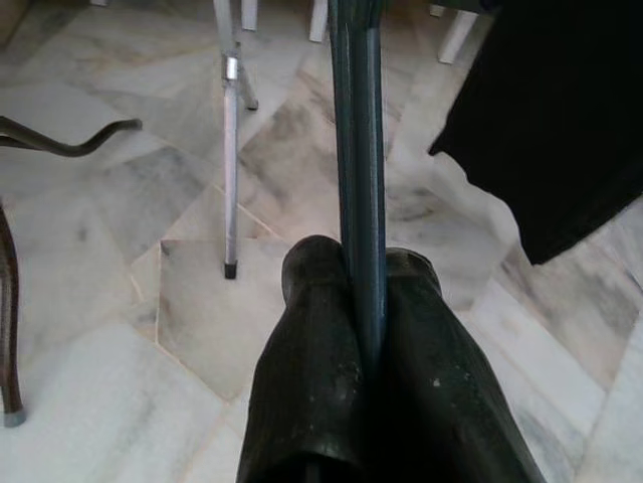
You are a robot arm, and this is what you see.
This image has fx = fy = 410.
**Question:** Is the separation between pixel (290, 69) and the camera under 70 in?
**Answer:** Yes.

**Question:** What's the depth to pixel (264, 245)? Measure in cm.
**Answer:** 84.7 cm.

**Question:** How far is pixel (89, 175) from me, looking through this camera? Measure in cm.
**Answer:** 85.5 cm.

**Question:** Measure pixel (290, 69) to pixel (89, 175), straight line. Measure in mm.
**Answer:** 581 mm.

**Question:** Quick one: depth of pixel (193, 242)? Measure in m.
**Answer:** 0.823 m.

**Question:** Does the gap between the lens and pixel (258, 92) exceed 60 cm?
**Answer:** Yes.

